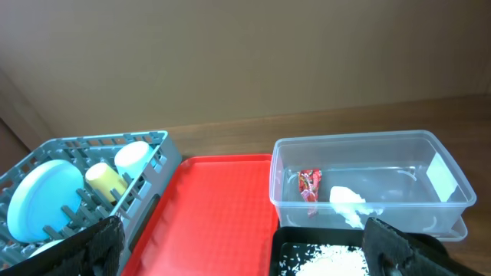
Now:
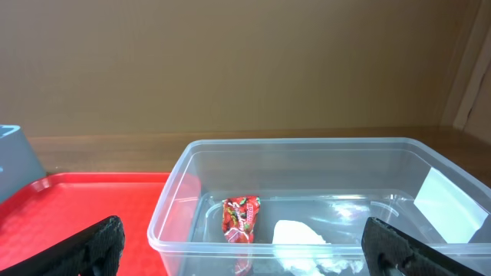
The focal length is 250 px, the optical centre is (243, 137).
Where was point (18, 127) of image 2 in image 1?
[166, 132]
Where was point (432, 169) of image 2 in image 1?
[436, 153]
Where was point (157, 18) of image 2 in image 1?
[236, 41]
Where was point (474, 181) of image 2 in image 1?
[455, 165]
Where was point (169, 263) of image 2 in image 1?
[279, 210]
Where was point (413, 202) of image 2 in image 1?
[426, 171]
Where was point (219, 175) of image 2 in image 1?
[294, 157]
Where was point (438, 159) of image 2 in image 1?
[440, 147]
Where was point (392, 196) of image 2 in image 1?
[413, 167]
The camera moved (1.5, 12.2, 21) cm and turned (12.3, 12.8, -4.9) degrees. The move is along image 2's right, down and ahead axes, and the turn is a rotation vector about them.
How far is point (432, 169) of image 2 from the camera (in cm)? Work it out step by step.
Match in image 1: (436, 153)
Lens distortion: small
Corrected for the turn = (436, 153) rotated by (-12.3, -12.8, 4.9) degrees = (361, 216)
Shift in x = 361 - 432 = -71 px
Pixels from centre = 361 - 243 = 118 px
Depth = (focal length * move right - pixels from centre * move ahead) / shift = (250 * 1.5 - 118 * 21) / (-71) = (375 - 2478) / (-71) = -2103 / (-71) = 29.6 cm
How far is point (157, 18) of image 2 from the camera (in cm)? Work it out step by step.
Match in image 1: (236, 41)
Lens distortion: small
Corrected for the turn = (236, 41) rotated by (-12.3, -12.8, 4.9) degrees = (187, 94)
Shift in y = 94 - 18 = 76 px
Pixels from centre = 94 - 137 = -43 px
Depth = (focal length * move down - pixels from centre * move ahead) / shift = (250 * 12.2 - (-43) * 21) / 76 = (3050 - (-903)) / 76 = 3953 / 76 = 52.0 cm
